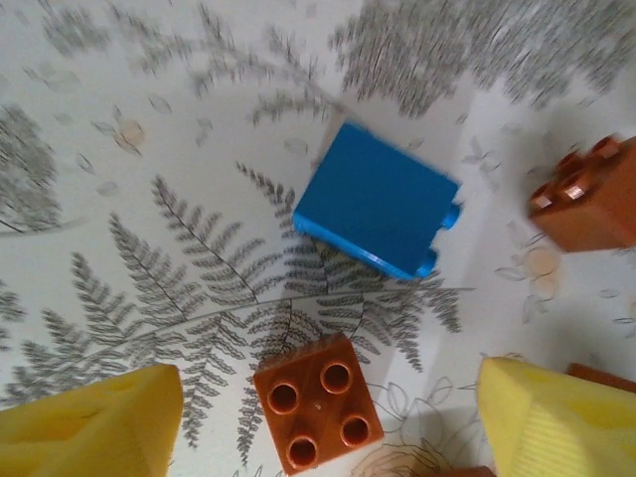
est. distance the blue brick at 374,203 to the small reddish-brown plastic lego brick at 312,390: 5.7 cm.
breadth of the blue brick at 374,203: 3.8 cm.
sensor-to-blue brick at 374,203 distance: 10.9 cm.
